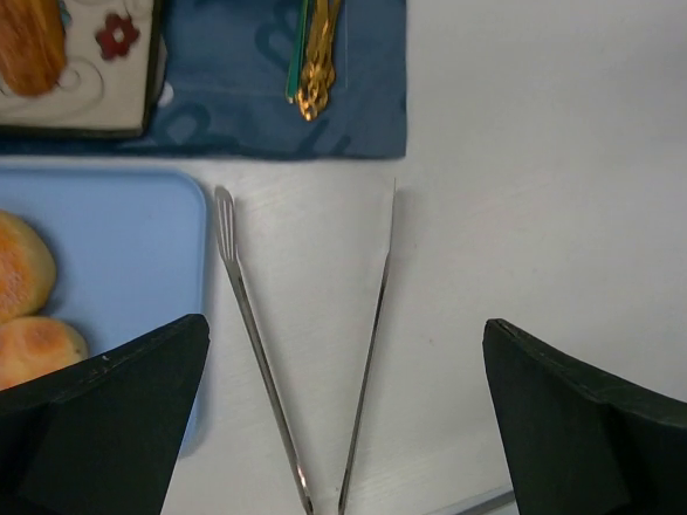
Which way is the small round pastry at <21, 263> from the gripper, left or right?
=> Relative to the gripper, the small round pastry at <21, 263> is on the left.
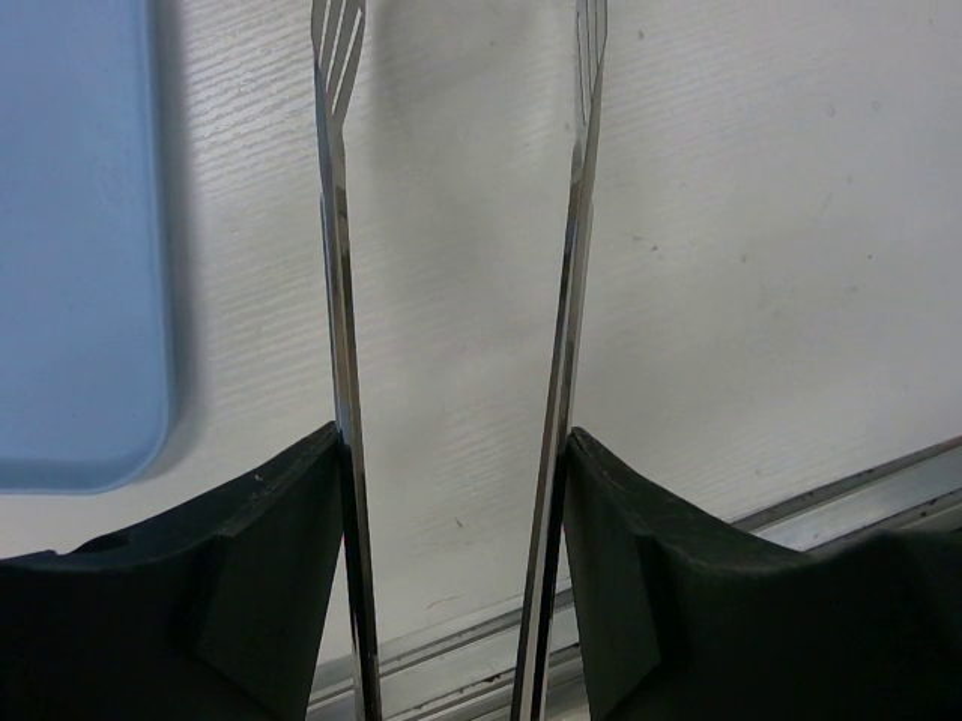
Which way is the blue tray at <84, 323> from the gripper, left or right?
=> Relative to the gripper, the blue tray is on the left.
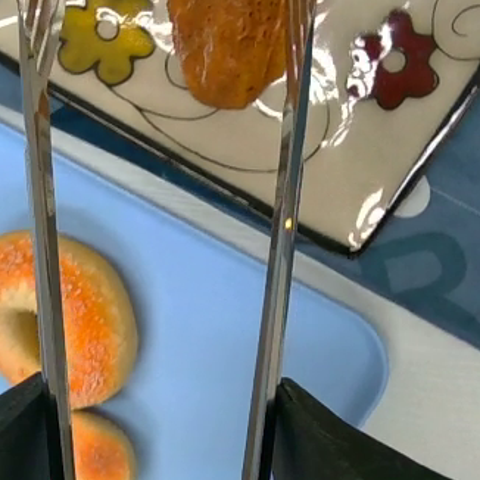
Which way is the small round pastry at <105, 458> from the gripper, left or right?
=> Relative to the gripper, the small round pastry at <105, 458> is on the left.
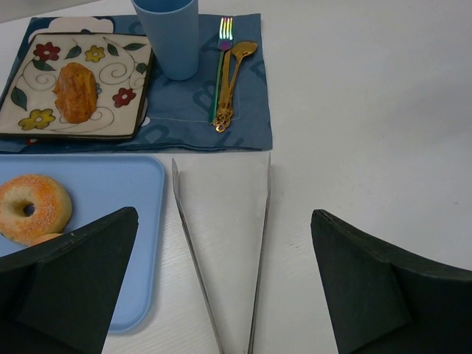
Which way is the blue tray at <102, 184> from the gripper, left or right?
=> Relative to the gripper, the blue tray is on the left.
